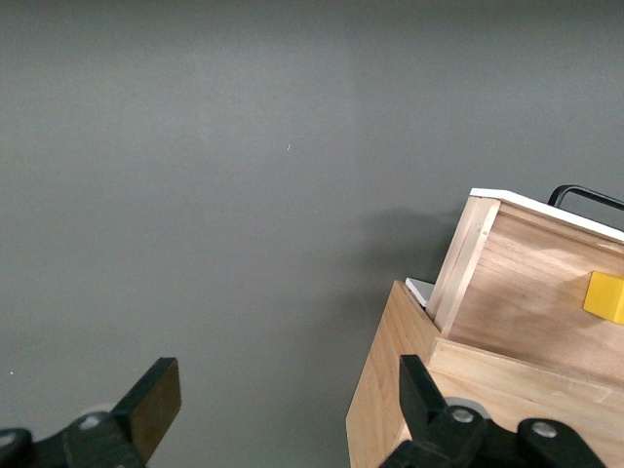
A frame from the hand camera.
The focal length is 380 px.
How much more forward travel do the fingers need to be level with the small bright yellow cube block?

About 27.3 cm

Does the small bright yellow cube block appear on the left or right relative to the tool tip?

Right

